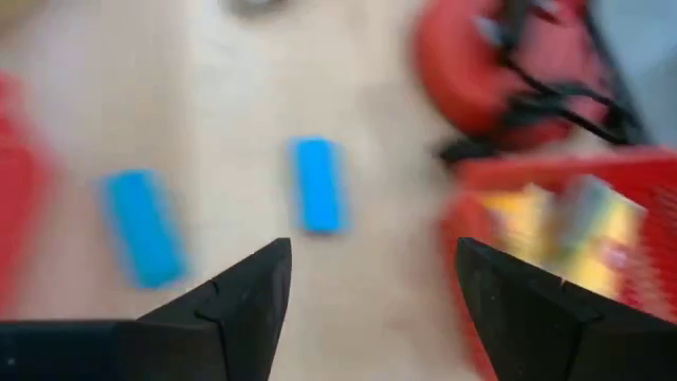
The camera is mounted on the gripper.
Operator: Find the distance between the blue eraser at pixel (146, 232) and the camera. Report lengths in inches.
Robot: About 6.3 inches.
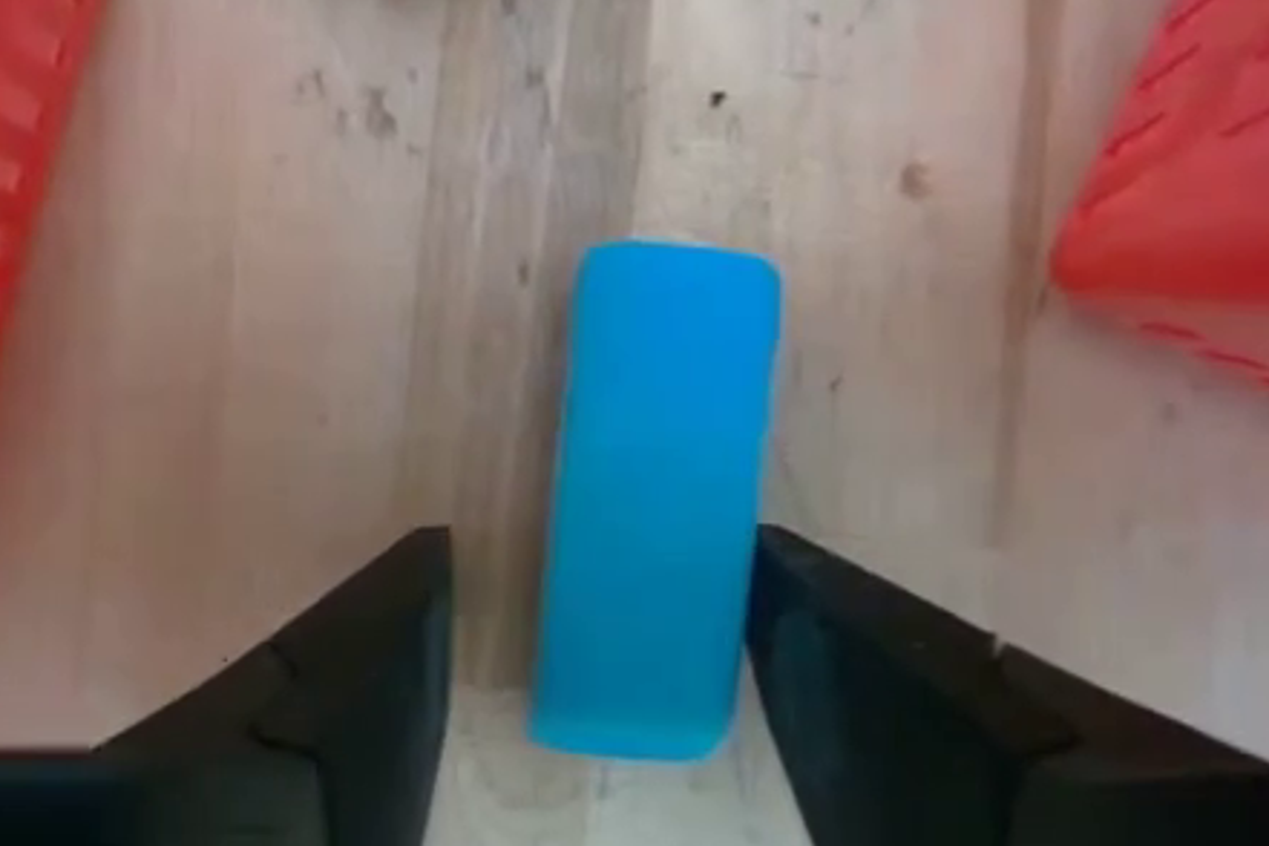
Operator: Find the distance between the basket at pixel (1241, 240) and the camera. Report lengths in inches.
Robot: About 2.5 inches.
